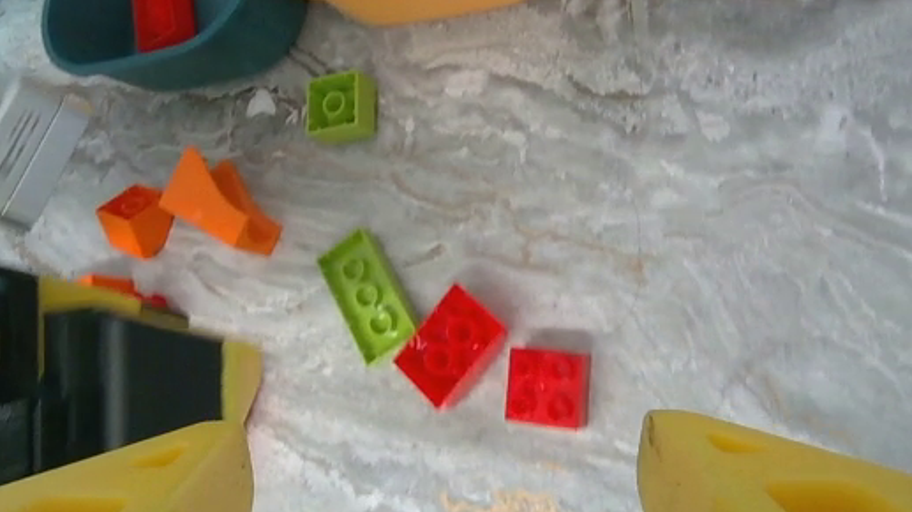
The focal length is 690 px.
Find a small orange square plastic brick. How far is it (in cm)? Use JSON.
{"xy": [134, 221], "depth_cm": 40.0}
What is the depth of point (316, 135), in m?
0.368
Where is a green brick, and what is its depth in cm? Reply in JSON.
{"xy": [366, 288], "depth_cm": 34.7}
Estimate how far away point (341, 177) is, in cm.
38.0
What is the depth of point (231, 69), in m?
0.399
